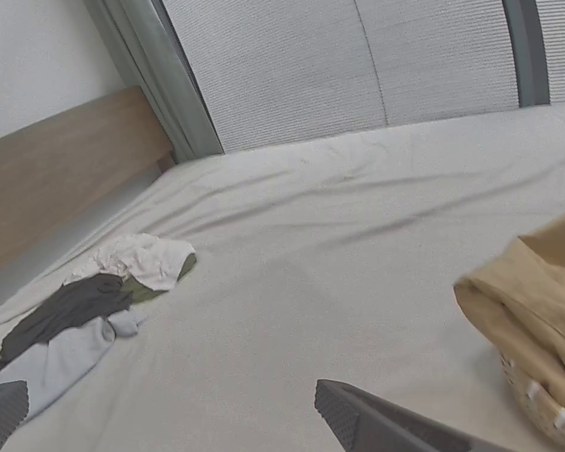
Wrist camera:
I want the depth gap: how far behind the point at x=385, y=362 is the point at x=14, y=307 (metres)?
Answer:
0.276 meters
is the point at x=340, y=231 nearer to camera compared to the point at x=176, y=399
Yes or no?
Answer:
no
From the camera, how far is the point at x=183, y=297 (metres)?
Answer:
0.575 meters
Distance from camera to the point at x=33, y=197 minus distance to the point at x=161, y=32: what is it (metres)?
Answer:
-0.337 meters
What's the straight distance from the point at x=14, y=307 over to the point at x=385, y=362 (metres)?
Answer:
0.918 meters
